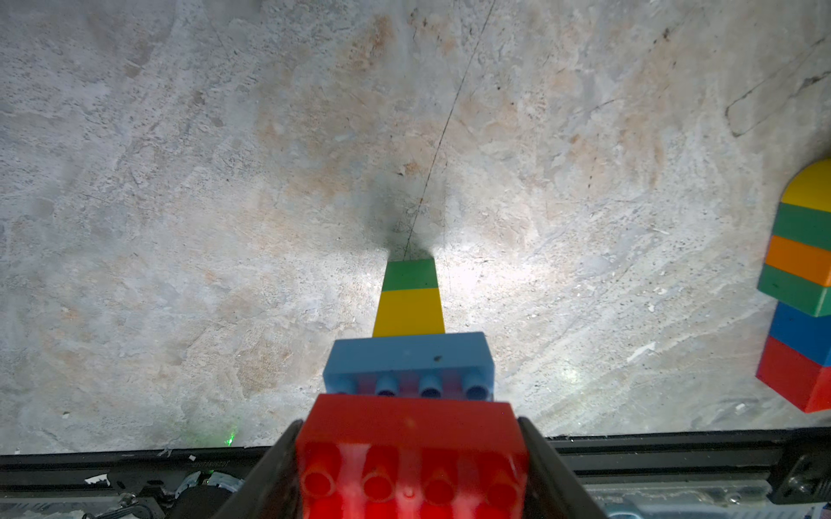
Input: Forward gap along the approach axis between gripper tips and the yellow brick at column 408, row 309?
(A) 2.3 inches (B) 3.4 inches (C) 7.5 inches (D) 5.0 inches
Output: A
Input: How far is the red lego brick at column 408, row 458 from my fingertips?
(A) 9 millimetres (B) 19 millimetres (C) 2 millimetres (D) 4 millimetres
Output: B
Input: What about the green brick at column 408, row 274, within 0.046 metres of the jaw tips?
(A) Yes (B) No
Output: B
